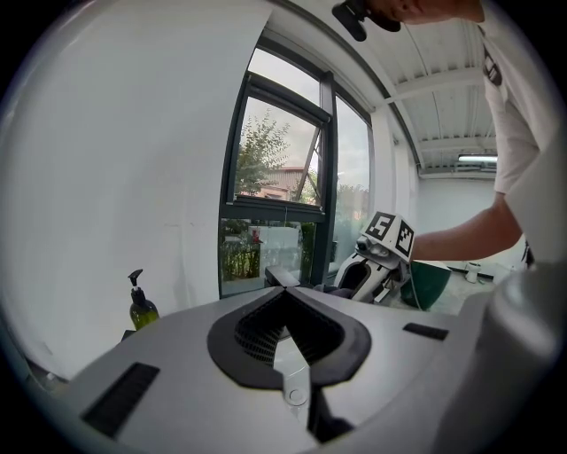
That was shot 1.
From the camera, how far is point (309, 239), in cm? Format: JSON {"estimate_cm": 108}
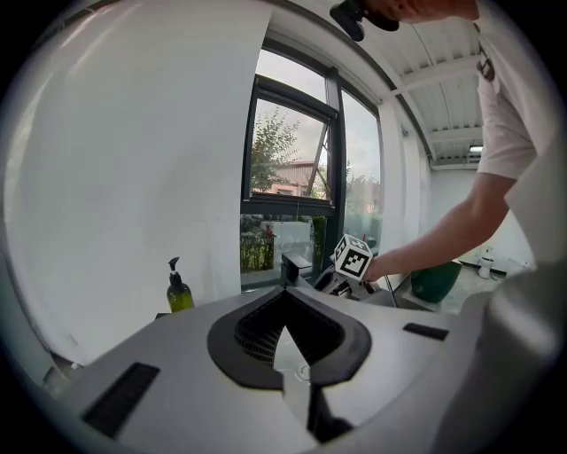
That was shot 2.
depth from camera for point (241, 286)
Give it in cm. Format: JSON {"estimate_cm": 89}
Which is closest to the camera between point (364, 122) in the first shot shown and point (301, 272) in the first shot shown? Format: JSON {"estimate": "point (301, 272) in the first shot shown"}
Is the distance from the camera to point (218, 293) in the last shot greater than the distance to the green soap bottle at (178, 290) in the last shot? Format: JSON {"estimate": true}
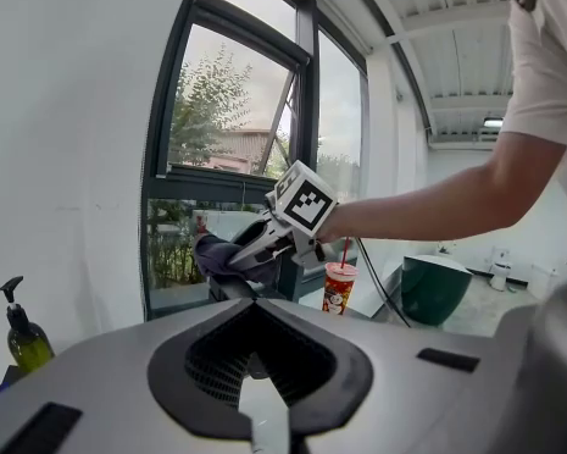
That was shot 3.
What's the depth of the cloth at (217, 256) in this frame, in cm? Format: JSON {"estimate_cm": 28}
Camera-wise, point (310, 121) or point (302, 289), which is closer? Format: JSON {"estimate": "point (310, 121)"}
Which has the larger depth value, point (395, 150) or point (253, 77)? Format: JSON {"estimate": "point (395, 150)"}
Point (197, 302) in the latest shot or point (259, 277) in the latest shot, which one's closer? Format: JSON {"estimate": "point (259, 277) in the latest shot"}
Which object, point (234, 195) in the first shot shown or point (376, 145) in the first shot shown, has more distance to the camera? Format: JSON {"estimate": "point (376, 145) in the first shot shown"}
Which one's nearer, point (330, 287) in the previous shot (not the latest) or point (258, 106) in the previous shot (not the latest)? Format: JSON {"estimate": "point (330, 287) in the previous shot (not the latest)"}
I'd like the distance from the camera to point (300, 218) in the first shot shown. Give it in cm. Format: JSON {"estimate_cm": 85}
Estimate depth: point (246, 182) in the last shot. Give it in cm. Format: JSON {"estimate_cm": 73}
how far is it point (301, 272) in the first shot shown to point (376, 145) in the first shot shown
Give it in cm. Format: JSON {"estimate_cm": 165}
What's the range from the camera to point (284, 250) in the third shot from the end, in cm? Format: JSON {"estimate_cm": 101}
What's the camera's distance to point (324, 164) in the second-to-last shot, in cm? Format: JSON {"estimate_cm": 100}
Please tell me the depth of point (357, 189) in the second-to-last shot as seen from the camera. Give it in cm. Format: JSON {"estimate_cm": 132}
